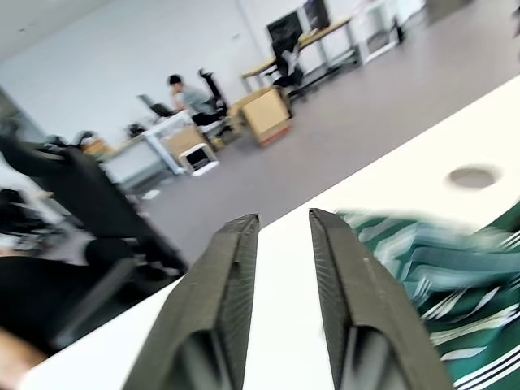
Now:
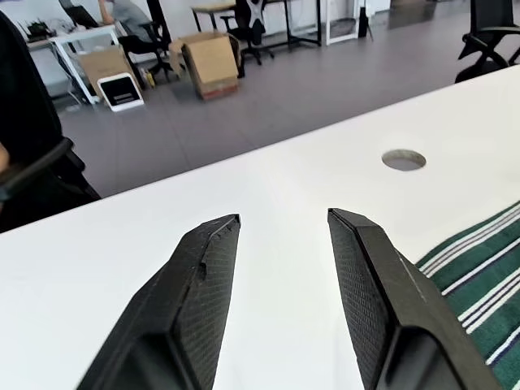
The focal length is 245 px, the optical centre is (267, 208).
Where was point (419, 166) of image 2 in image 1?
[490, 183]
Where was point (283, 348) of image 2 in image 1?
out of view
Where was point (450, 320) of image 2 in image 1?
on the gripper
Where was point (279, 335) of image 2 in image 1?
out of view
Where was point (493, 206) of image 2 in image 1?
out of view
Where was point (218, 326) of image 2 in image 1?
on the gripper
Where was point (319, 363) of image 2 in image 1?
out of view
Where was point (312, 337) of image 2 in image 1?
out of view
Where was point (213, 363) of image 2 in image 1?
on the gripper
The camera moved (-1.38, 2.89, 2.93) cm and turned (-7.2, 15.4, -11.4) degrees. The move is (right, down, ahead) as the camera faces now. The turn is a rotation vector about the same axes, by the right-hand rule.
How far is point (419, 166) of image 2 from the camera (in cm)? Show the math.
Same point in image 1: (490, 183)
Lens distortion: small
Corrected for the turn = (490, 183) rotated by (7.2, -15.4, 11.4) degrees = (396, 190)
Shift in y = 190 − 166 = 24 px
Pixels from centre = 190 − 208 = -18 px
Depth = (focal length × move down − pixels from centre × move ahead) ÷ shift = (245 × 2.89 − (-18) × 2.93) ÷ 24 = (708.05 − (-52.74)) ÷ 24 = 760.79 ÷ 24 = 31.7 cm
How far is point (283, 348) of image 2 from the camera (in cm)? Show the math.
Same point in image 1: out of view, so can't triangulate
Estimated depth ≈ 18.1 cm
